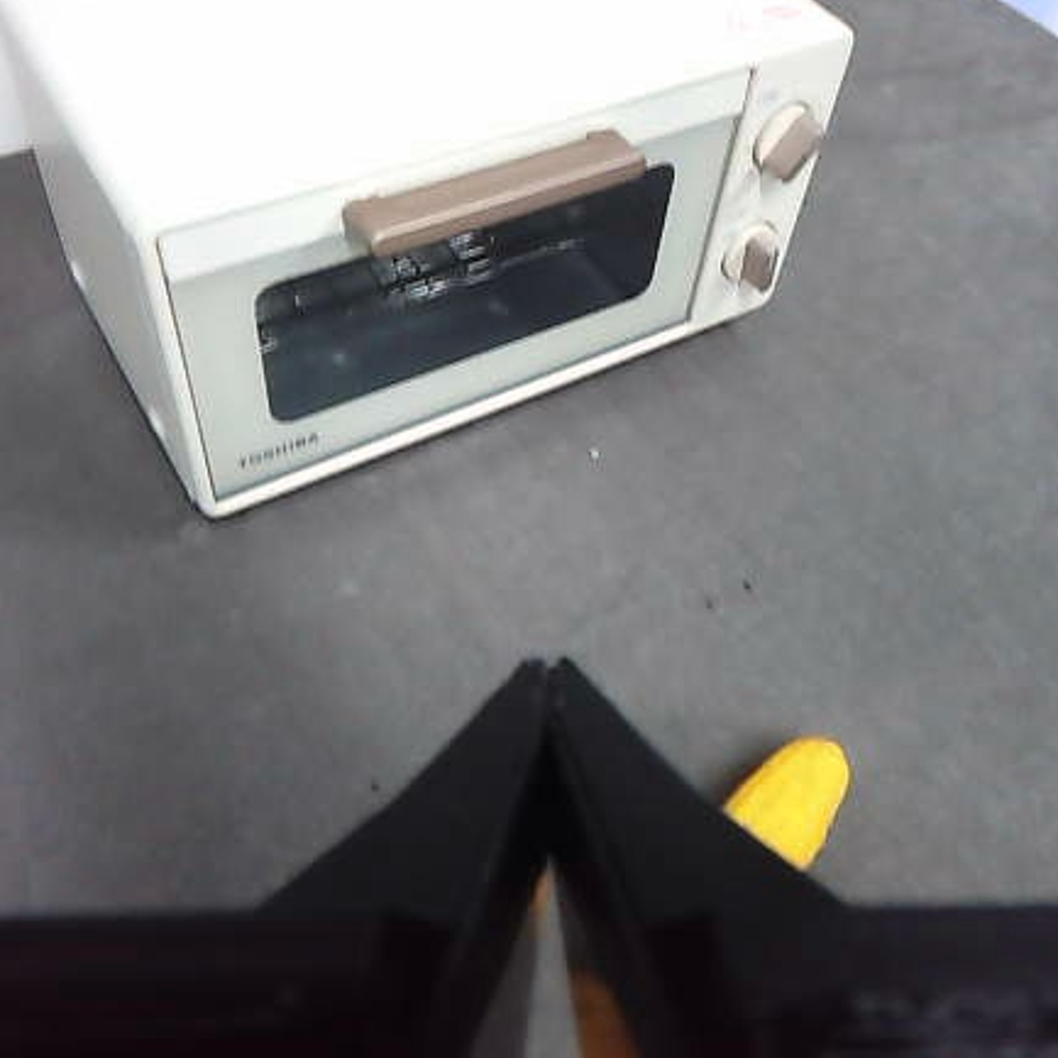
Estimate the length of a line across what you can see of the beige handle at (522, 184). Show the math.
True size: about 13.3 cm
Endpoints: (350, 234), (639, 152)
Apparent size = sqrt((639 - 350)^2 + (234 - 152)^2) = 300 px
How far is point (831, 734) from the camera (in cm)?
52.7
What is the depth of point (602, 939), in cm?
9.0
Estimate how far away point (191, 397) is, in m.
0.487
